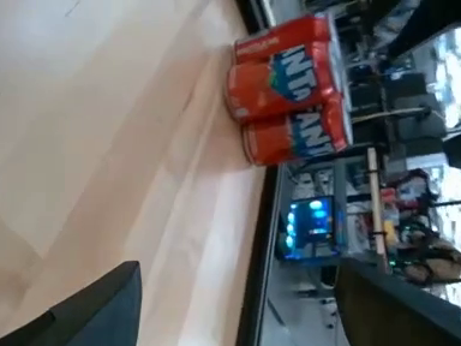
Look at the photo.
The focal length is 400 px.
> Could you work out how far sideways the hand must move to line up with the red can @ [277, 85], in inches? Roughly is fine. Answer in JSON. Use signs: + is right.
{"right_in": 3}
